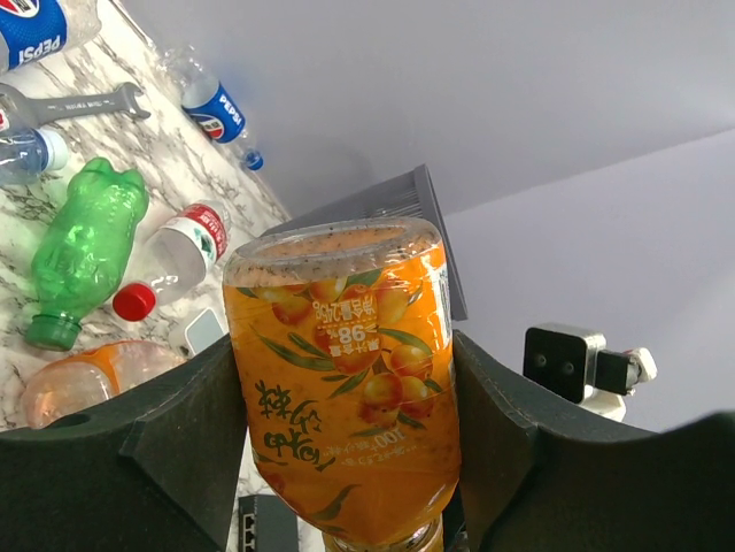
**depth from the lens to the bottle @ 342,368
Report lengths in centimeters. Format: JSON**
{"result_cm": 10.4}

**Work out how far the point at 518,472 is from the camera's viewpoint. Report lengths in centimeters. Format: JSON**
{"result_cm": 7.6}

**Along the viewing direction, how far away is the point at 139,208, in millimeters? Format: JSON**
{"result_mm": 389}

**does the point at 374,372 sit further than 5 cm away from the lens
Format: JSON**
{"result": true}

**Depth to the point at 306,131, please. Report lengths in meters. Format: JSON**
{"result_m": 0.772}

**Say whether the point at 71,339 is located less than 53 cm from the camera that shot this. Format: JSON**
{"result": true}

